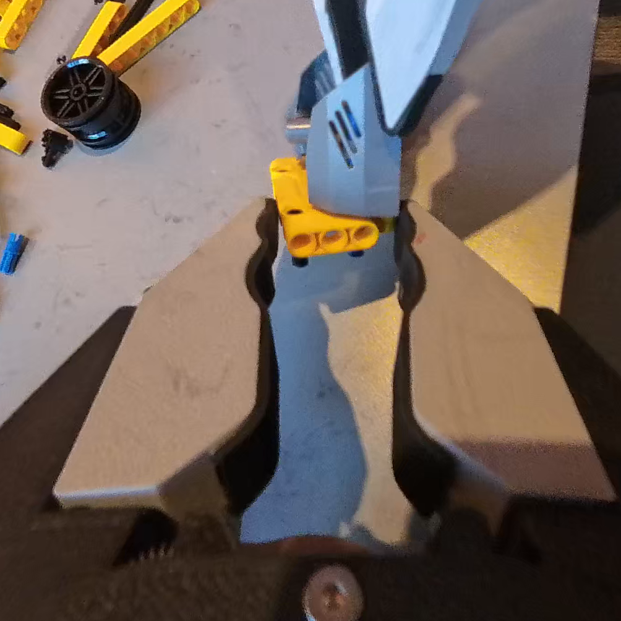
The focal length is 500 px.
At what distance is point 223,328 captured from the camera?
9.0cm

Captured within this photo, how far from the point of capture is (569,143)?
0.15 meters

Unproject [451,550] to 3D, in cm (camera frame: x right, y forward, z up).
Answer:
(1.6, 6.0, -2.7)

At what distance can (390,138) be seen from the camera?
0.11 m

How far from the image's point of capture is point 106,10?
209 mm

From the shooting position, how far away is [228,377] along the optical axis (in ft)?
0.27

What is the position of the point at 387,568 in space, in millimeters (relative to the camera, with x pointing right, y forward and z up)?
(8, 56, -26)

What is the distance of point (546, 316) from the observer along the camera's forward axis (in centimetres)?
9.0

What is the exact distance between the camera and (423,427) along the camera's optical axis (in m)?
0.07

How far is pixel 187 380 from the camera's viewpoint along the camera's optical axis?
3.22 inches

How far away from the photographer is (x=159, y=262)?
184 mm
